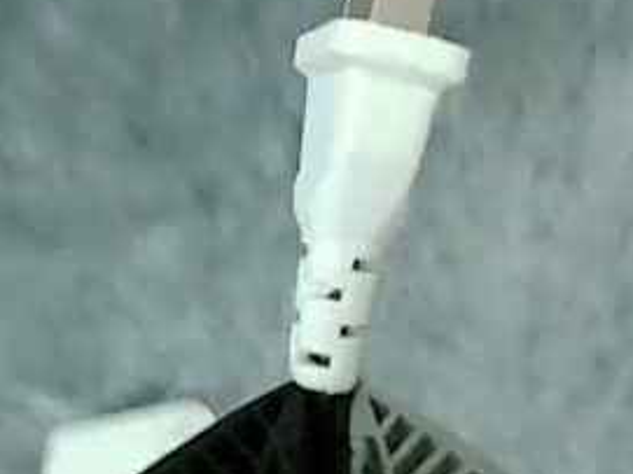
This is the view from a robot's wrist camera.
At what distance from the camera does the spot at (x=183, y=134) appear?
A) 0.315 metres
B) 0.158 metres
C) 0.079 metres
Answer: B
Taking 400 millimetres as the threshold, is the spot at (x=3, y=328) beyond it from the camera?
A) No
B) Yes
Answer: A
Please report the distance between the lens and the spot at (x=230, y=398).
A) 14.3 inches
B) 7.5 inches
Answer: B
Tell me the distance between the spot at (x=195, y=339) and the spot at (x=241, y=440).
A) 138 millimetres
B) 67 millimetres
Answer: B
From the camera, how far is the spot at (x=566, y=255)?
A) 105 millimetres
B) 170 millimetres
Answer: B
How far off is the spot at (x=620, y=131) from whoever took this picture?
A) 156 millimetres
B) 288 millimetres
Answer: A
